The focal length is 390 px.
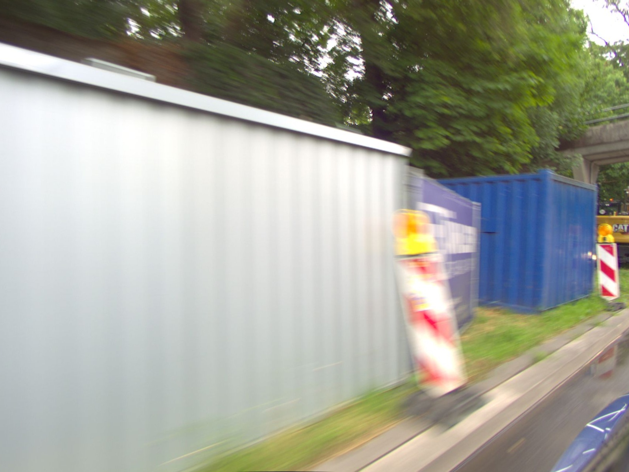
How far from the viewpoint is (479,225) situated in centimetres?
748

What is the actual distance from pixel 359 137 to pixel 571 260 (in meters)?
6.40

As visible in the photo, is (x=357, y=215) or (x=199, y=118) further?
(x=357, y=215)

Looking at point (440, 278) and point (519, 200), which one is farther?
point (519, 200)

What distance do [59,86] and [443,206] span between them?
12.2ft

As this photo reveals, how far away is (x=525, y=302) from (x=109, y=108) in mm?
7091

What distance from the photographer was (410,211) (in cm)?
336

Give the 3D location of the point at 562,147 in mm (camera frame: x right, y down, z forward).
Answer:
(9961, -3437, 16492)

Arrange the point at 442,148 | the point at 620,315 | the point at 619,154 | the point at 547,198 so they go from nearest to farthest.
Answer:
the point at 547,198 < the point at 620,315 < the point at 442,148 < the point at 619,154

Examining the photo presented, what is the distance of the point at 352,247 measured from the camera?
3104 millimetres

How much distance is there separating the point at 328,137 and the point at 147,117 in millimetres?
1376

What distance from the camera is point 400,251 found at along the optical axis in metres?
3.50

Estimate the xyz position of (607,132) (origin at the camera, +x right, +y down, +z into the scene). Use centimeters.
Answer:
(1103, -378, 1559)

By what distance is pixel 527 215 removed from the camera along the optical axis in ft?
22.8

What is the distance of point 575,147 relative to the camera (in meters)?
16.3

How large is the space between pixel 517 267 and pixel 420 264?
5501 millimetres

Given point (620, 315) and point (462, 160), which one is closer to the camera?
point (620, 315)

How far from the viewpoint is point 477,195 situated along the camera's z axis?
24.8 feet

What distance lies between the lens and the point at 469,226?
5.81 meters

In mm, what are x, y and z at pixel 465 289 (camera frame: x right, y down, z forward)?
(2018, 695, 5431)

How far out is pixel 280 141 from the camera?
2632 mm

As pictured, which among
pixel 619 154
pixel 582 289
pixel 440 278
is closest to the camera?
pixel 440 278

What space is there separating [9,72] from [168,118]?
2.34ft
